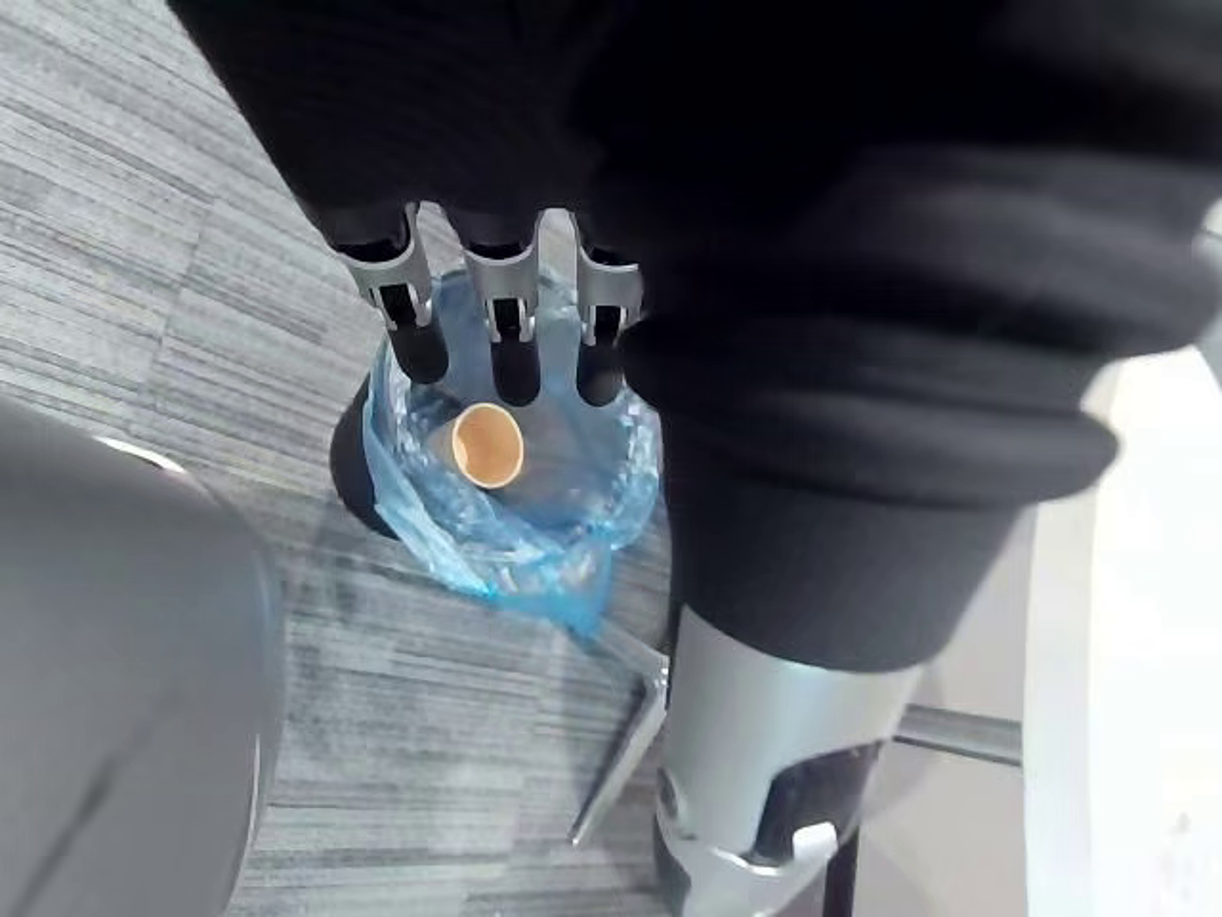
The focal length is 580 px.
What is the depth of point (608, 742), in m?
0.763
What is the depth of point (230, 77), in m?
0.068
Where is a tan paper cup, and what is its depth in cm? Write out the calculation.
Location: (482, 444)
Edges: (456, 419), (515, 477)
Apparent size = √((515 - 456)² + (477 - 419)²) = 83 px
Physical size ≈ 8.1 cm
Distance from the camera = focal length × physical size / apparent size = 580 × 8.1 / 83 = 56.6 cm
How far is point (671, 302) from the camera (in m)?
0.061
